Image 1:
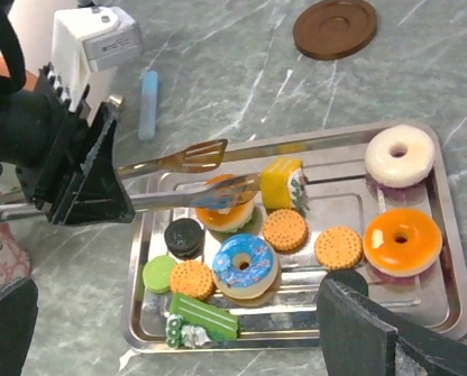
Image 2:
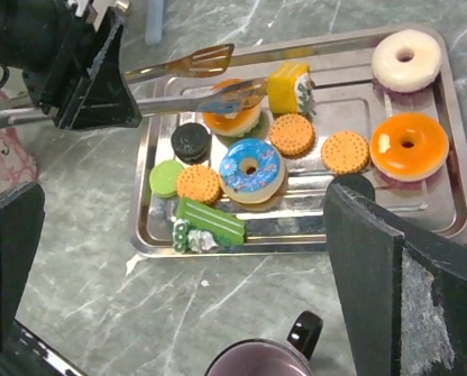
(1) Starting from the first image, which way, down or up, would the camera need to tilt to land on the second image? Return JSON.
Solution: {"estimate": "down"}
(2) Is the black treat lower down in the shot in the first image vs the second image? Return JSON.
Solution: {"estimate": "yes"}
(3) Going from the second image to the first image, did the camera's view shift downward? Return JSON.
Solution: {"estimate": "no"}
